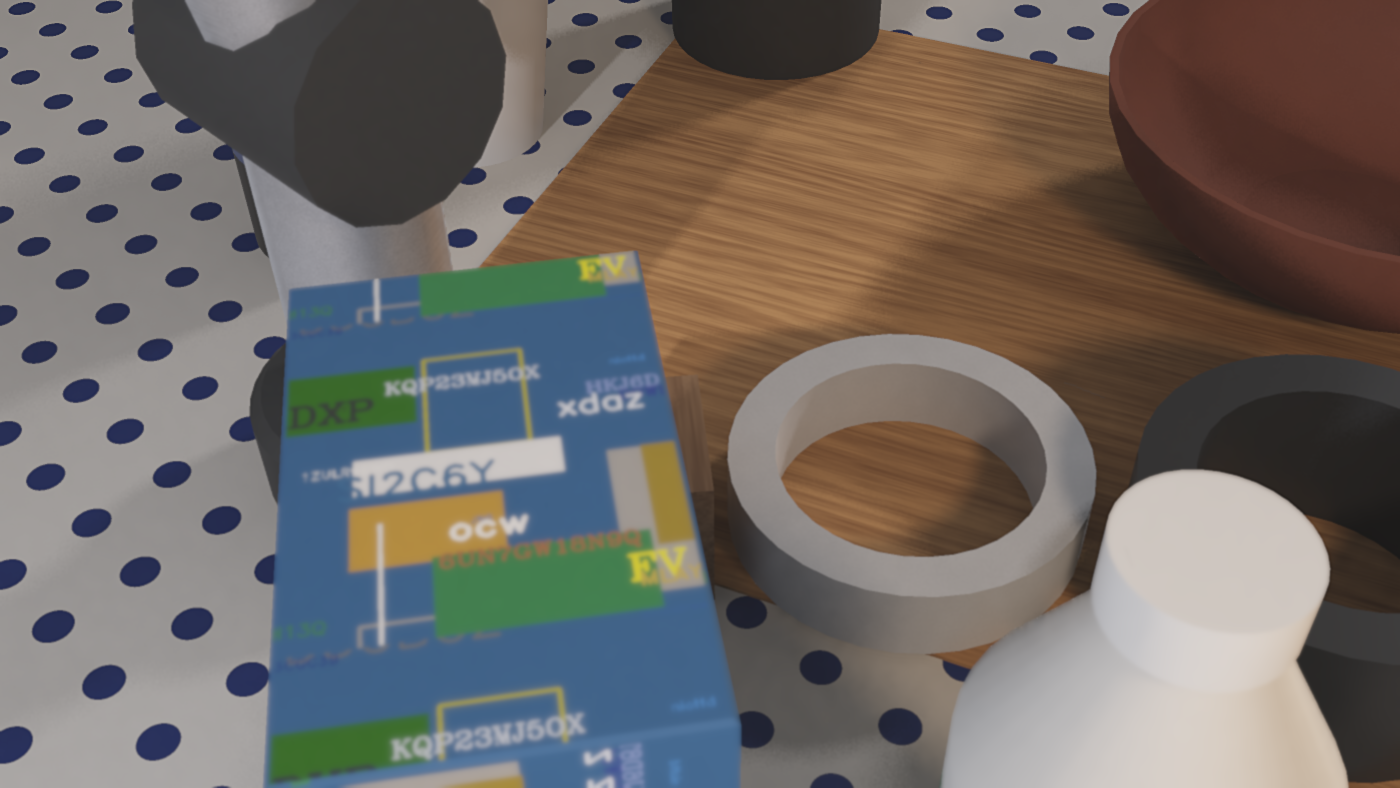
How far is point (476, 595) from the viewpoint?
209 mm

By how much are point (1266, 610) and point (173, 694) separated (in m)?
0.30

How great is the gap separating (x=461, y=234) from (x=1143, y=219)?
245 millimetres

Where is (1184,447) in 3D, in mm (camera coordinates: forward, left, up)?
(395, -126, -14)

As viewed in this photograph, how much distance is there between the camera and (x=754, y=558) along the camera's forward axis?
16.50 inches

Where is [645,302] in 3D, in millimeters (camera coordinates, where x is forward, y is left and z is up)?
(255, 9, 15)

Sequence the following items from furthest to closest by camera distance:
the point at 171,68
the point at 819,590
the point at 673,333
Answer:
the point at 673,333, the point at 819,590, the point at 171,68

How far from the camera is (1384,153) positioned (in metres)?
0.56

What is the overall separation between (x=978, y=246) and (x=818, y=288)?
6.2 centimetres

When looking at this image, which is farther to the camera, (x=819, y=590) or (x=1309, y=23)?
(x=1309, y=23)

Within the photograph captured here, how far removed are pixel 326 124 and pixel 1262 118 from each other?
14.88 inches

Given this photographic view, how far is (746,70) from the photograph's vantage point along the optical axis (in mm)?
615

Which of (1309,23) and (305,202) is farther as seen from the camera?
(1309,23)

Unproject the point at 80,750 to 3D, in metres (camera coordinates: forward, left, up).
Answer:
(0.390, 0.159, -0.091)

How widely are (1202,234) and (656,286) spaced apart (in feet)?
0.58

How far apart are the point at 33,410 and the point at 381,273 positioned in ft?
0.55

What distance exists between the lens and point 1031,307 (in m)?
0.51

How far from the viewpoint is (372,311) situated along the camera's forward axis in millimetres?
254

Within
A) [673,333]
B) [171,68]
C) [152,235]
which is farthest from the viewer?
[152,235]

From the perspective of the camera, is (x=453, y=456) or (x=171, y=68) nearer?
(x=453, y=456)

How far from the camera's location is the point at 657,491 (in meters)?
0.22

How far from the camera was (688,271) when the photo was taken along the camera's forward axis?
527 millimetres

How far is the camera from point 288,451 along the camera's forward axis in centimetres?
23.0
